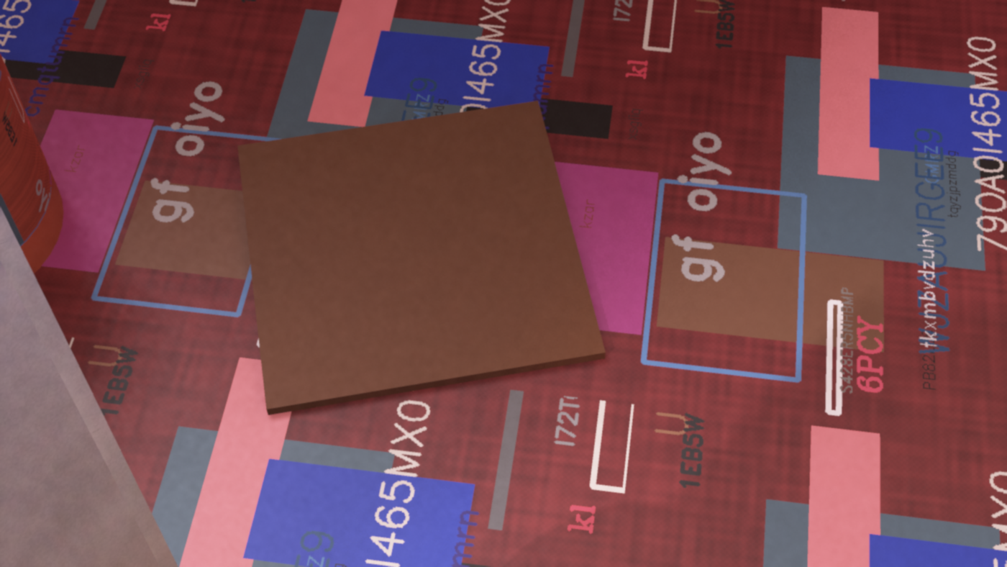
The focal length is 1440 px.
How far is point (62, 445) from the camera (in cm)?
29.9
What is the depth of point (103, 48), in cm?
51.3
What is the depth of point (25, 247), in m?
0.449
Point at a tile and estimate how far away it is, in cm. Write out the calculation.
Pixel: (412, 257)
Endpoints: (252, 280), (571, 227)
Apparent span = sqrt((571 - 252)^2 + (280 - 227)^2) = 323 px
Real span ≈ 10.2 cm
Distance = focal length * real span / apparent span = 1440 * 10.2 / 323 = 45.5 cm
